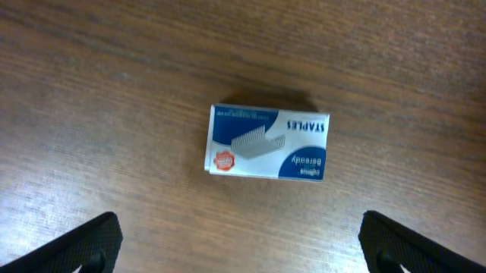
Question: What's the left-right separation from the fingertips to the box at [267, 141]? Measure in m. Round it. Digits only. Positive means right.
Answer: 0.01

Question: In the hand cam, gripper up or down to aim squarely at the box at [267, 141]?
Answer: up

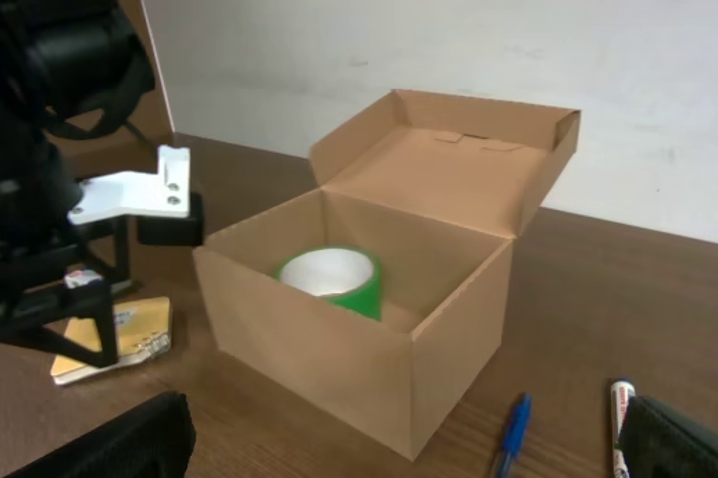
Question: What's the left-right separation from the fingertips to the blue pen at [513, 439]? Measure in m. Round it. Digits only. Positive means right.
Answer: 0.07

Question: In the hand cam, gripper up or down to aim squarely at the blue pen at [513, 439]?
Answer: down

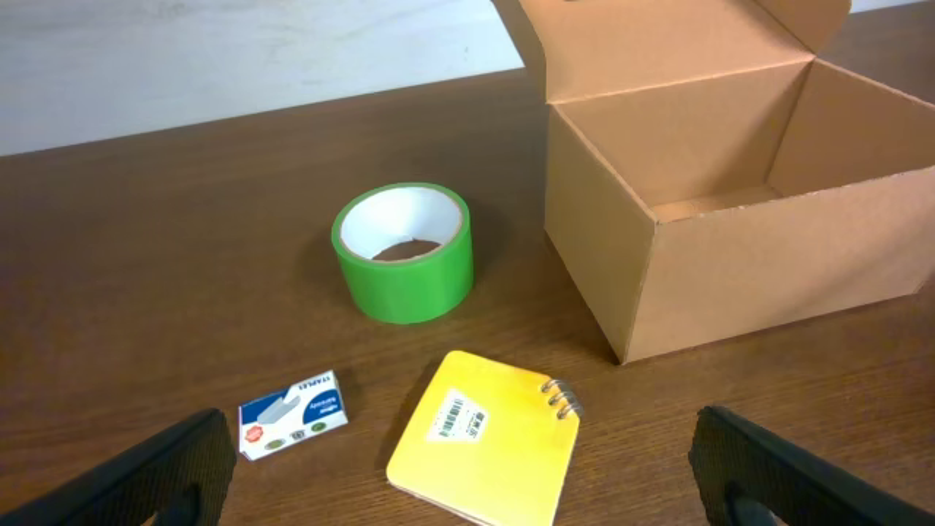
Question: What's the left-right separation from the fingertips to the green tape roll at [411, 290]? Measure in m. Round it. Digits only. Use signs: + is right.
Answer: -0.03

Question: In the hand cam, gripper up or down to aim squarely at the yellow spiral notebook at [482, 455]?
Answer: down

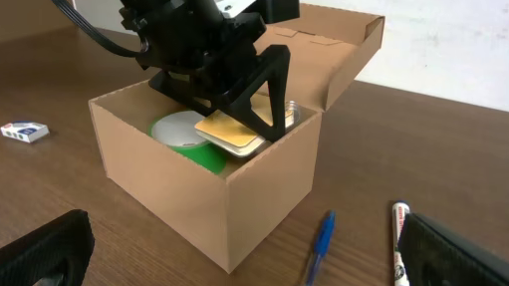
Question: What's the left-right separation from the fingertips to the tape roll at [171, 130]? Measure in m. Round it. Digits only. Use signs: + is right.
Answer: -0.08

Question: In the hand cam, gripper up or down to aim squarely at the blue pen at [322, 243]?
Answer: down

